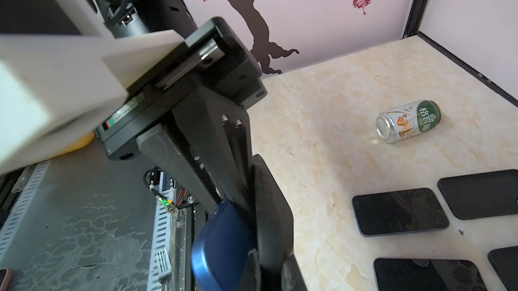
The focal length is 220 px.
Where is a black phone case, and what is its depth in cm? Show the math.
Position in the image: (484, 195)
Edges: (491, 171), (497, 216)
Size in the image = √((497 - 491)² + (216 - 171)²) = 45 px
Real size ≈ 8.0 cm
Distance = focal length × real size / size in the image = 220 × 8.0 / 45 = 39.1 cm
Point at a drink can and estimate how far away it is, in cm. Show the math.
Position in the image: (407, 120)
Edges: (403, 105), (413, 135)
Size in the image = √((413 - 403)² + (135 - 105)²) = 32 px
Real size ≈ 6.3 cm
Distance = focal length × real size / size in the image = 220 × 6.3 / 32 = 43.3 cm
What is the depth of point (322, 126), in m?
0.557
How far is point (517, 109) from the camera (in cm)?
50.0
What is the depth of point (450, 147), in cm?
46.7
